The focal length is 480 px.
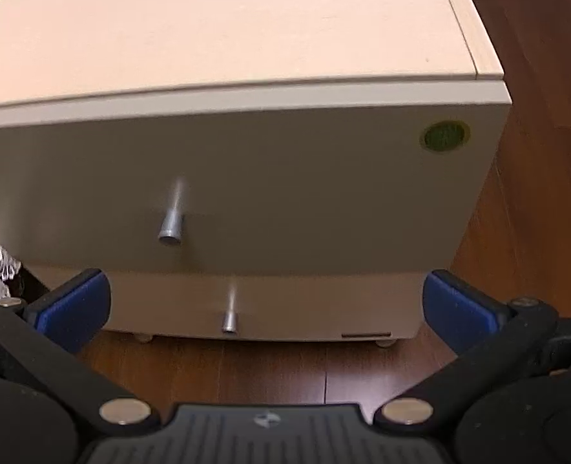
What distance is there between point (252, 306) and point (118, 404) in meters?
0.405

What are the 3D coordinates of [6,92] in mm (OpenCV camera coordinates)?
(-179, -84, 263)

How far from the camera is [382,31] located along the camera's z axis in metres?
0.249

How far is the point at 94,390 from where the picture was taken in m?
0.065

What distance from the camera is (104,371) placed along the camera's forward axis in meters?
0.660

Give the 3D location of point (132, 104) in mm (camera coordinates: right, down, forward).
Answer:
(-82, -67, 244)

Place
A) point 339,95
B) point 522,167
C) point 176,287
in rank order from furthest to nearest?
point 522,167, point 176,287, point 339,95

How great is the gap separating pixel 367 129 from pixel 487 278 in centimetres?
52.3

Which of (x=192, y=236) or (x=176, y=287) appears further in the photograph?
(x=176, y=287)

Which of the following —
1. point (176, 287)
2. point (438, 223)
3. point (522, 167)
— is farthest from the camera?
point (522, 167)

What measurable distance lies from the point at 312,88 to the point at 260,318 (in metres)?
0.311

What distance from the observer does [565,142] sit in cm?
78.6

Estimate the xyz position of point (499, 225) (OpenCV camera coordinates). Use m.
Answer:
(0.339, -0.002, 0.720)

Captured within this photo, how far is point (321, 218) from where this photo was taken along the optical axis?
12.50 inches

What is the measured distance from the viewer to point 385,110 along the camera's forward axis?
0.228 m

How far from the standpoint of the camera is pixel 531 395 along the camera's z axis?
0.060 metres

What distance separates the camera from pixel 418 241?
13.36 inches

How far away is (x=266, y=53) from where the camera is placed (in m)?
0.248

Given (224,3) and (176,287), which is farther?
(176,287)

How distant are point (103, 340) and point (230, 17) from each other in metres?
0.559

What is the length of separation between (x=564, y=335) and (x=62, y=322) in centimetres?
10.7

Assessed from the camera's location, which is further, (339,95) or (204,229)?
(204,229)

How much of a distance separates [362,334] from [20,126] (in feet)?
1.368
